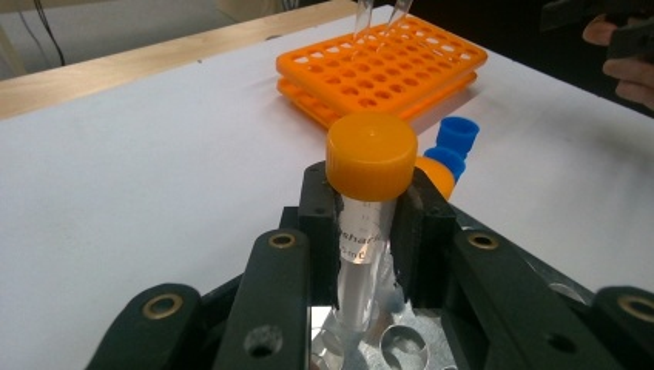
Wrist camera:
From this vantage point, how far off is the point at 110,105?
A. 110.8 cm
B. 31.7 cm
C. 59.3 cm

B.

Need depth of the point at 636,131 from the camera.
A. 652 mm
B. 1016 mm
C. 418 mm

C.

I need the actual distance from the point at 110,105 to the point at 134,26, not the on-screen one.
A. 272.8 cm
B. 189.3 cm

B.

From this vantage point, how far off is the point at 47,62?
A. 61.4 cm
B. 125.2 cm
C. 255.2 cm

B.

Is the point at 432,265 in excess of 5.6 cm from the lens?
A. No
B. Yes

B.

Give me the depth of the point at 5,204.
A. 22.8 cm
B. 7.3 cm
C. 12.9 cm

A.

